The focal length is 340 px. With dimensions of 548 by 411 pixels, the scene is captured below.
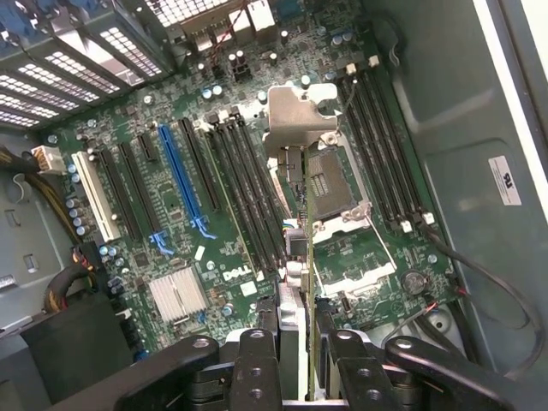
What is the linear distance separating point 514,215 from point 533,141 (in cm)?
6.0

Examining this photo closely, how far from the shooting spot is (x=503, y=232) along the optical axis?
0.21m

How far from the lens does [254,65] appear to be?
305 millimetres

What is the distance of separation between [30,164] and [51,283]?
0.10 metres

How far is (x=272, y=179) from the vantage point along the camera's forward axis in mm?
308

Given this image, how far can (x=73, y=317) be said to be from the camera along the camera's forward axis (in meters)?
0.25

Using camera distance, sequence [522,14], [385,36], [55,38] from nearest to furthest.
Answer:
[522,14], [55,38], [385,36]

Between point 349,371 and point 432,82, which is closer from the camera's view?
point 349,371

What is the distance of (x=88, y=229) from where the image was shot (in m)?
0.32

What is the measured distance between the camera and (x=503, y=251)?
22.3 cm

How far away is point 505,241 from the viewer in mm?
216

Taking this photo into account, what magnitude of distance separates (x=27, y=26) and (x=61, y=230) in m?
0.18

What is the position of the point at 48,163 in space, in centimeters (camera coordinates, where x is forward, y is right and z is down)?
(29.6, -19.9, -4.1)

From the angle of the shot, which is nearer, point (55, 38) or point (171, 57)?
point (55, 38)

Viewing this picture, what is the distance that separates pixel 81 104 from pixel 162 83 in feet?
0.24

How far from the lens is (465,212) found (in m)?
0.26

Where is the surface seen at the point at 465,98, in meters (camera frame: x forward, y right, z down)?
(0.208, 0.120, -0.070)
